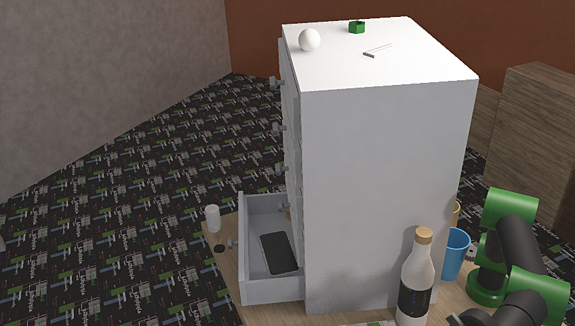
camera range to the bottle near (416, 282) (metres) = 0.84
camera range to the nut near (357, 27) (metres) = 0.91
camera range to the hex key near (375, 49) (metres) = 0.82
